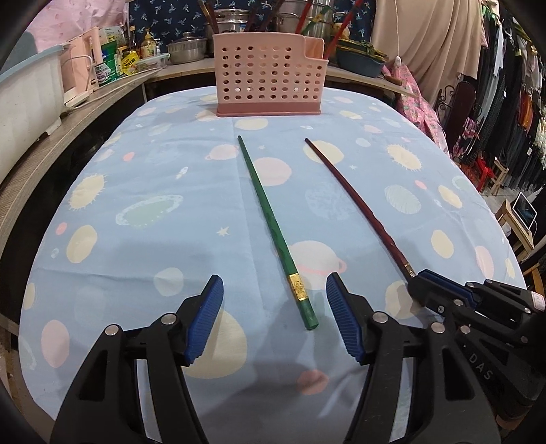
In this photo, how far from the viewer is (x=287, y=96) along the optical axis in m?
0.31

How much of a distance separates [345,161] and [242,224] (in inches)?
6.16

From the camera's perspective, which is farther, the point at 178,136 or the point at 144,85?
the point at 144,85

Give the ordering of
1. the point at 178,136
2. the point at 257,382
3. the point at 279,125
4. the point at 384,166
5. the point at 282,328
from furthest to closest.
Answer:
1. the point at 279,125
2. the point at 178,136
3. the point at 384,166
4. the point at 282,328
5. the point at 257,382

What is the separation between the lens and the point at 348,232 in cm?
17.4

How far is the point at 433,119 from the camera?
0.79 meters

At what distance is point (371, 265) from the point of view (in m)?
0.15

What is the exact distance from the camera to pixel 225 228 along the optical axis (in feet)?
0.56

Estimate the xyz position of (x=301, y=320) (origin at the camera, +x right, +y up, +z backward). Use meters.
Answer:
(0.018, -0.065, -0.126)

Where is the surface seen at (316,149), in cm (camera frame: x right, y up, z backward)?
(5.5, 9.2, -25.3)

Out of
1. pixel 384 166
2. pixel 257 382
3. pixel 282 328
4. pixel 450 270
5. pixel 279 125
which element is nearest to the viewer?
pixel 257 382

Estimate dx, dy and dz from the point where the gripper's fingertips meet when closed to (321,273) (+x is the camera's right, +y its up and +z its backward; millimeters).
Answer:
(36, -4, -18)

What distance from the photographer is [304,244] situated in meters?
0.16

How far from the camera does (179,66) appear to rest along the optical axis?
61.7cm

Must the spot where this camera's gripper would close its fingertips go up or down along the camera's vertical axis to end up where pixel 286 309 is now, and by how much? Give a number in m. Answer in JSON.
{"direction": "down", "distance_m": 0.024}

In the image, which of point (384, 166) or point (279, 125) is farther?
point (279, 125)

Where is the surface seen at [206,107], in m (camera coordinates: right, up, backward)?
(-0.128, 0.219, -0.347)

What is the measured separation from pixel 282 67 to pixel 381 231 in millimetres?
278

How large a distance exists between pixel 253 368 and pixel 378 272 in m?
0.12

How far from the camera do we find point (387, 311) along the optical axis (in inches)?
5.07

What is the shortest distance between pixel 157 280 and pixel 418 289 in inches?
7.81

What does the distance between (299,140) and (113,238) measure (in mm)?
250

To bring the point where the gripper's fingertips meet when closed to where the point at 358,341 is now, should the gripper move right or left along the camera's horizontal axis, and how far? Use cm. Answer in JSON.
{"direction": "right", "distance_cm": 3.3}

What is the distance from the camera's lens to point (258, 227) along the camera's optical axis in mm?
172

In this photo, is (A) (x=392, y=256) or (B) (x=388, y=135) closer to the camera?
(A) (x=392, y=256)

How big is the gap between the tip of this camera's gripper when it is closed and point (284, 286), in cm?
1.7

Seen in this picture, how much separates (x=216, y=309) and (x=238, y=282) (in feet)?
0.12
